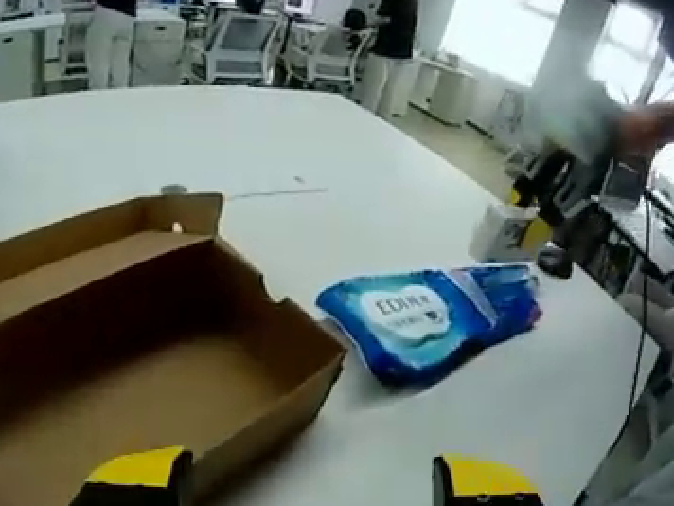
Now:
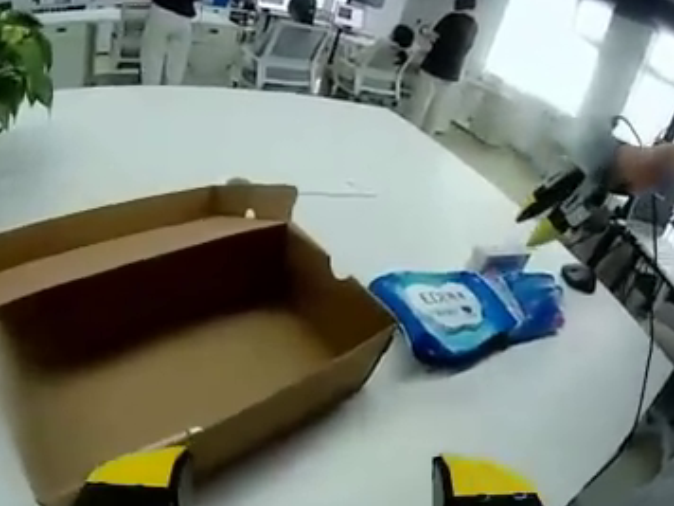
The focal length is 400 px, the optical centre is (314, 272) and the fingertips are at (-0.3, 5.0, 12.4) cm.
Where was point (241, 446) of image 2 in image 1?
[192, 497]
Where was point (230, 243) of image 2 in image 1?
[152, 267]
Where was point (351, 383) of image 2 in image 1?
[302, 417]
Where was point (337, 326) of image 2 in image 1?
[280, 354]
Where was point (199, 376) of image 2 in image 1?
[130, 425]
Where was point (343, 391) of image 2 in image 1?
[294, 426]
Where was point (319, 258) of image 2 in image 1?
[250, 278]
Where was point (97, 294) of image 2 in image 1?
[17, 339]
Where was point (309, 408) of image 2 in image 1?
[257, 450]
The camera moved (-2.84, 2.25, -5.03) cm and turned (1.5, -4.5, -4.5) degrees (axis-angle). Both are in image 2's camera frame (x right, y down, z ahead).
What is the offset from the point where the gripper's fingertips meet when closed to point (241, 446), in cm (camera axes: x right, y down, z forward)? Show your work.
In image 1: (192, 497)
Lens distortion: too large to triangulate
Depth by eye ≈ 27.1 cm
Right of the camera ≈ -5.4 cm
Down from the camera ≈ 12.8 cm
From the fingertips = (right, down, depth) - fingertips = (-5.4, 12.8, 27.1) - (-0.3, 5.0, 12.4) = (-5.1, 7.8, 14.7) cm
Would closing now pinch that exact spot? no
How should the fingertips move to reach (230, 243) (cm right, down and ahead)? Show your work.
In image 1: (152, 267)
Lens distortion: too large to triangulate
Depth by eye ≈ 36.1 cm
Right of the camera = (x - centre x) · depth / focal length = (230 - 314) · 36.1 / 400 = -7.6 cm
Down from the camera = (y - centre y) · depth / focal length = (243 - 272) · 36.1 / 400 = -2.6 cm
From the fingertips = (right, down, depth) - fingertips = (-7.6, -2.6, 36.1) - (-0.3, 5.0, 12.4) = (-7.3, -7.6, 23.7) cm
Would closing now pinch that exact spot? no
